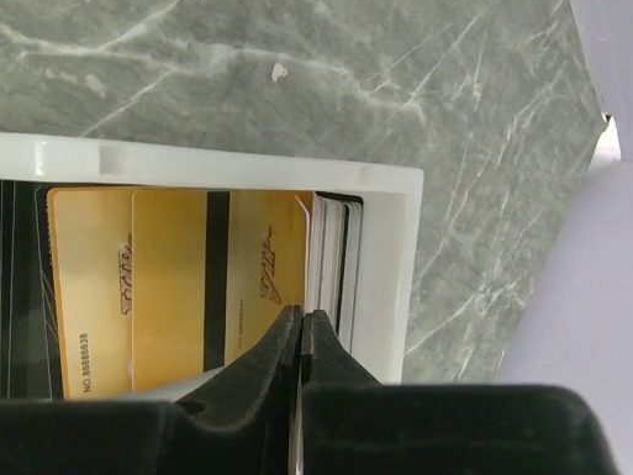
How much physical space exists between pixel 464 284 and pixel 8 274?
0.307 metres

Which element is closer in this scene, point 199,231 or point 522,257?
point 199,231

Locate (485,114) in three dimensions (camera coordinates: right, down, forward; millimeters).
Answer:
(125, -91, 361)

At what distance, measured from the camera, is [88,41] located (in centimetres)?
18.3

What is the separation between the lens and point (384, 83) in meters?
0.287

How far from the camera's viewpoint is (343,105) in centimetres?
27.0

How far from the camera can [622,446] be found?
0.396m

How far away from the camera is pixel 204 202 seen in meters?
0.210

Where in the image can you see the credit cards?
[179, 285]

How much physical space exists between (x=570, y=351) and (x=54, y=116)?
475 mm

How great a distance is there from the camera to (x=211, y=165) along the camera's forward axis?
15.2 centimetres

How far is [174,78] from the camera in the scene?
207 mm

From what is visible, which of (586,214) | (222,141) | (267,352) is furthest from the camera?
(586,214)

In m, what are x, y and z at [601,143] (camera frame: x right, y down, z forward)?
(0.306, -0.101, 0.517)

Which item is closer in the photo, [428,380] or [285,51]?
[285,51]

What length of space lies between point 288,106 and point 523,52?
237 mm

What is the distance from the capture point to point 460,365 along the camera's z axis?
39.7cm

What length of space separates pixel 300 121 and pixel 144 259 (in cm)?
10.7
